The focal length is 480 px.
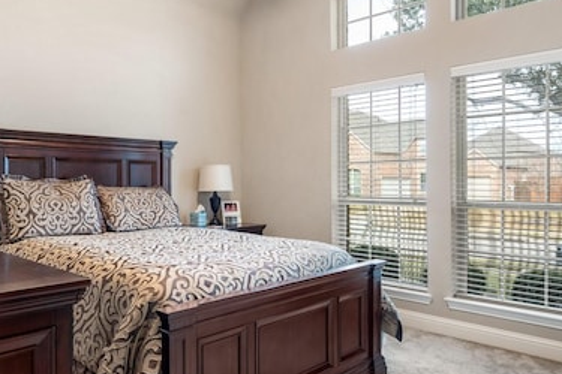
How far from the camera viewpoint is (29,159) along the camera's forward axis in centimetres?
343

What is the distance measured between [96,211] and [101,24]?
1.70 meters

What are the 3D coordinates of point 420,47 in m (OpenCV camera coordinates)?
(1.06, -1.09, 3.88)

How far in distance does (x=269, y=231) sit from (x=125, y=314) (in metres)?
3.11

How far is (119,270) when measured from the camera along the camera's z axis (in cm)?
202

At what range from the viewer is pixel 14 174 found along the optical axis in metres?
3.33

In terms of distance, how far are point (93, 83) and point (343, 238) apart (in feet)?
8.50

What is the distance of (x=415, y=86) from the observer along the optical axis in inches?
156

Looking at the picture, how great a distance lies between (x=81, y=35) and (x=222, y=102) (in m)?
1.59

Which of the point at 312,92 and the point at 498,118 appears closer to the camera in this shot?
the point at 498,118

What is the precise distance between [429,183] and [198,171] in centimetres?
216

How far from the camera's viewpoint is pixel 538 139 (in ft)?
11.3

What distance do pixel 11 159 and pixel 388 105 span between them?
3013 mm

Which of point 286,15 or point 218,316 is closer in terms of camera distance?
point 218,316

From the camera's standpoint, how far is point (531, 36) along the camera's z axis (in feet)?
11.1

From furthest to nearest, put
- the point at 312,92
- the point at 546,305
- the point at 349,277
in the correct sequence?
the point at 312,92 → the point at 546,305 → the point at 349,277

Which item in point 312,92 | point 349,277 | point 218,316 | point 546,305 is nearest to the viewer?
point 218,316

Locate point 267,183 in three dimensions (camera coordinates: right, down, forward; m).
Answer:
(-0.16, -0.04, 4.91)

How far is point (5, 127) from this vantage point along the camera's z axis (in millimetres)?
3373

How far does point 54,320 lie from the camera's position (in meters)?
1.02

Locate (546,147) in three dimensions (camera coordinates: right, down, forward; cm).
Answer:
(174, -26, 341)

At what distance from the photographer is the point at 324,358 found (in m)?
2.47
